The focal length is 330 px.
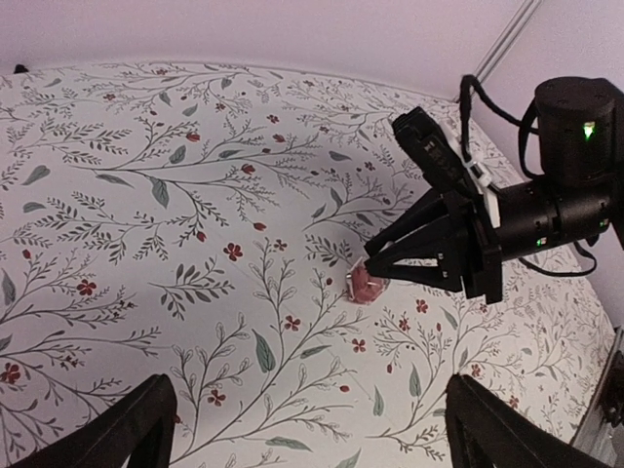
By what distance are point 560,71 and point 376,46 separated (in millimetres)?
465

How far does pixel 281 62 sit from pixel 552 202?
0.481 meters

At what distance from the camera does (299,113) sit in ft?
1.469

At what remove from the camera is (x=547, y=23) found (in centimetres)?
56.1

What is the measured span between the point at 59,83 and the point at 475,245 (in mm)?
489

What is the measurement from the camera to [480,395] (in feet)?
0.247

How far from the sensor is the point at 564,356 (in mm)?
376

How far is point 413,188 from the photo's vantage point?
1.468 ft

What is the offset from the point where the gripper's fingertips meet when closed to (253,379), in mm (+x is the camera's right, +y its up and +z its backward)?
(-41, -58, -131)

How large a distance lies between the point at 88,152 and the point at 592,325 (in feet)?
2.735

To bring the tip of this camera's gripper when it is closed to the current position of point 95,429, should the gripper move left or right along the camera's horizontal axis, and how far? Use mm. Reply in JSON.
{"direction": "left", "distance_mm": 53}

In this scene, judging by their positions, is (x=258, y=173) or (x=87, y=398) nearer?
(x=87, y=398)

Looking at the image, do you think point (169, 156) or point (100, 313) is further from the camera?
point (169, 156)

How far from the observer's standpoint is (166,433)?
0.279 feet

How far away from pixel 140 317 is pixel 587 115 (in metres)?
0.331

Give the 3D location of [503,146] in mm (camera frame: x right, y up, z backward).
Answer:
(504, 215, -744)

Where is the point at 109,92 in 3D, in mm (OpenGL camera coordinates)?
(-246, 170, -337)

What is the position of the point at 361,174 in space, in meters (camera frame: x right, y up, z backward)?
(0.067, 0.071, -0.416)

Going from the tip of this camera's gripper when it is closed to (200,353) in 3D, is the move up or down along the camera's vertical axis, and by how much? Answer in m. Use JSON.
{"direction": "down", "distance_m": 0.038}

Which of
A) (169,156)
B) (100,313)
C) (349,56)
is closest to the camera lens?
(100,313)

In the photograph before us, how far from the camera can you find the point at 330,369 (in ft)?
0.826

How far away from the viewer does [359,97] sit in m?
0.552

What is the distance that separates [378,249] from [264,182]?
0.470 feet

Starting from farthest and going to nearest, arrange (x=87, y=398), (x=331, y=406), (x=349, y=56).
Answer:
(x=349, y=56) > (x=331, y=406) > (x=87, y=398)

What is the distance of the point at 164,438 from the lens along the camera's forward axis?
0.083 m

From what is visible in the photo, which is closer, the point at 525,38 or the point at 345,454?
the point at 345,454

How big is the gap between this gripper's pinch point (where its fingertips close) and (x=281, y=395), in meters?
0.151
